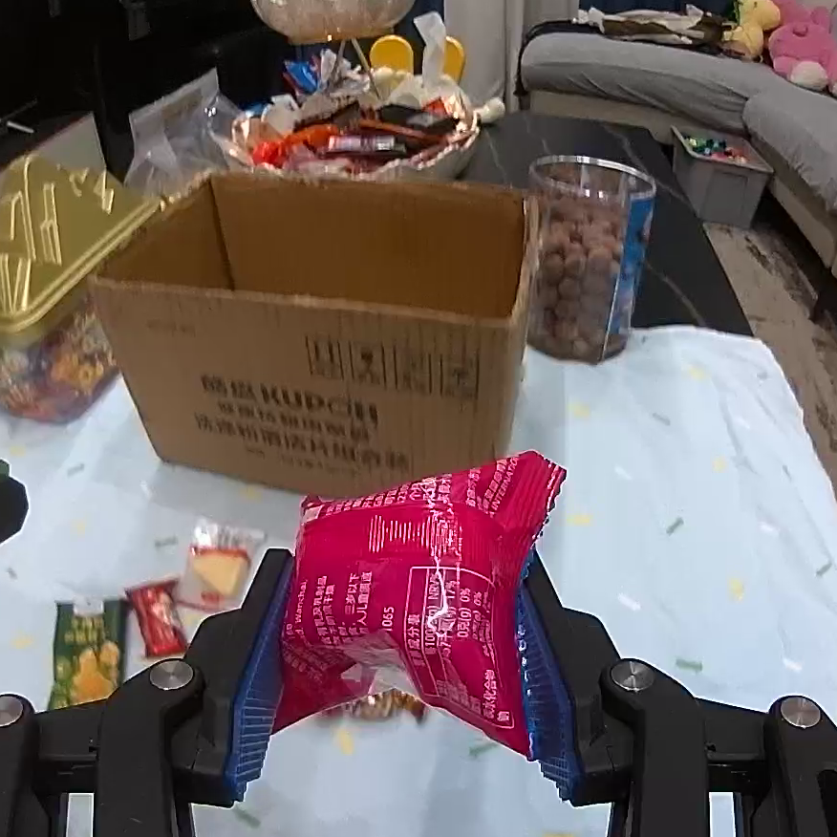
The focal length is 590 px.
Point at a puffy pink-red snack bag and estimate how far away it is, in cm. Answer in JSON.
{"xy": [403, 585], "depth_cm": 8.9}
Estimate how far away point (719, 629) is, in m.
0.282
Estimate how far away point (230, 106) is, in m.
0.685
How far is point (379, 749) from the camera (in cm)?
25.2
